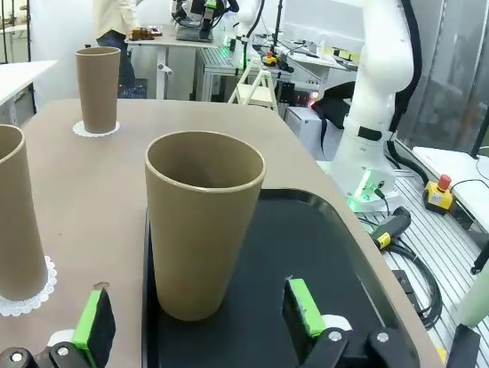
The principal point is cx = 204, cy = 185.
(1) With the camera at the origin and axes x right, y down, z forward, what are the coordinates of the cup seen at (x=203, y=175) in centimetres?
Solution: (0.1, -0.7, 27.5)
